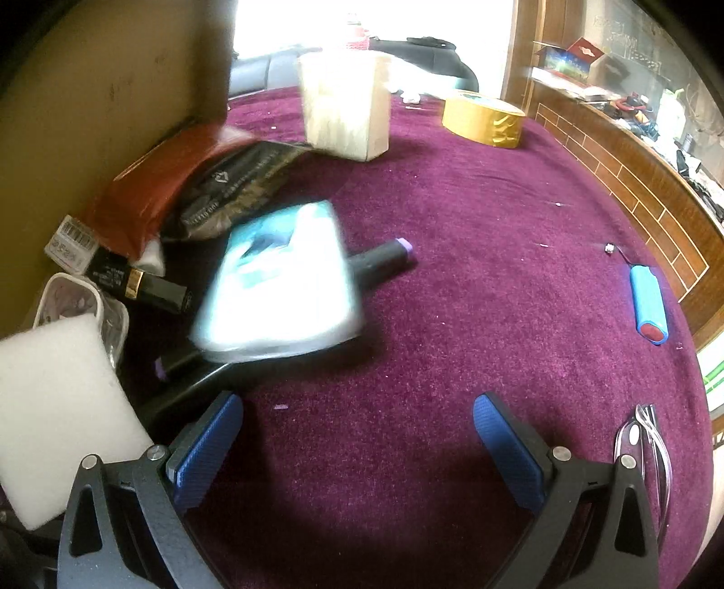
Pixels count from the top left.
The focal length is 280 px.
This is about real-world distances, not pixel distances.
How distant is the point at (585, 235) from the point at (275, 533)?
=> approximately 305 mm
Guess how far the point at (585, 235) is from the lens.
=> approximately 181 mm
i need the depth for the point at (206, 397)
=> approximately 107 mm
